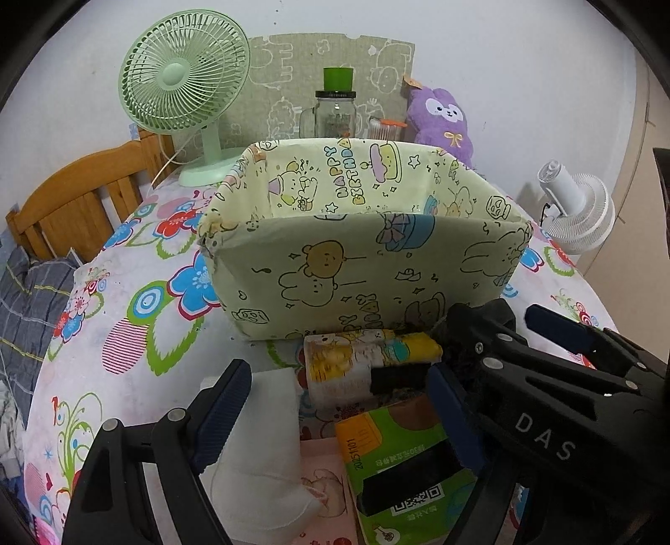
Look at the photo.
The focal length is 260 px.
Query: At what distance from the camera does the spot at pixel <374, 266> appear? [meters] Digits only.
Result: 0.131
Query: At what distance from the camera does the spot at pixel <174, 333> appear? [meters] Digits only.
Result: 0.179
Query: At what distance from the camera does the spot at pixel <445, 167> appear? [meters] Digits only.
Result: 0.215
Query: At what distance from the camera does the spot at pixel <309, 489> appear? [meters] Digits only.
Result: 0.098
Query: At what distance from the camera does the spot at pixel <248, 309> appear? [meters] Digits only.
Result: 0.140
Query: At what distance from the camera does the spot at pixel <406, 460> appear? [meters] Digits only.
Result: 0.093
